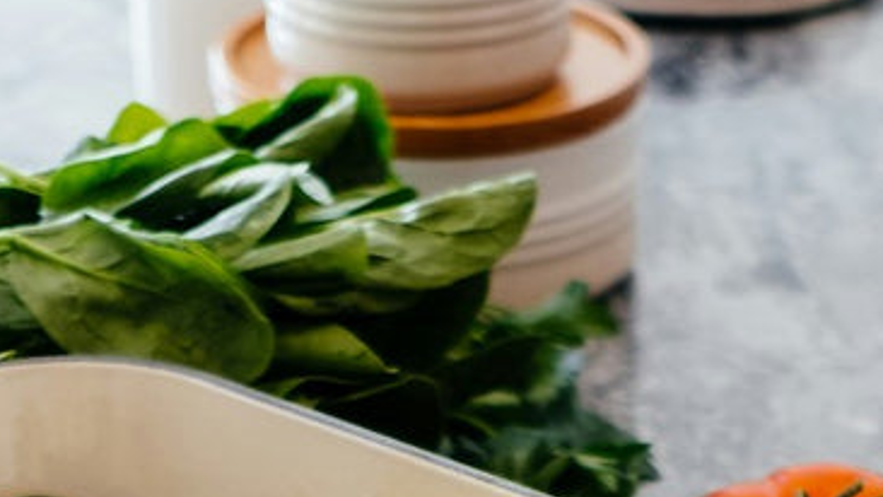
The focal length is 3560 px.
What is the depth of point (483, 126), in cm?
118.9
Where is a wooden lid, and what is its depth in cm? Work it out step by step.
Pixel: (493, 131)
Edges: (237, 88), (638, 92)
Apparent span = √((638 - 237)² + (92 - 88)²) = 401 px
Physical span ≈ 13.8 cm
Depth = focal length · physical span / apparent span = 3560 · 13.8 / 401 = 122.5 cm
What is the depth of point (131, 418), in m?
0.98
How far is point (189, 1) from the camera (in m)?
1.30
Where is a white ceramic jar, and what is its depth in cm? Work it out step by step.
Pixel: (519, 141)
Edges: (215, 59), (635, 184)
Apparent span = √((635 - 215)² + (184 - 59)²) = 438 px
Physical span ≈ 15.2 cm
Depth = focal length · physical span / apparent span = 3560 · 15.2 / 438 = 123.5 cm
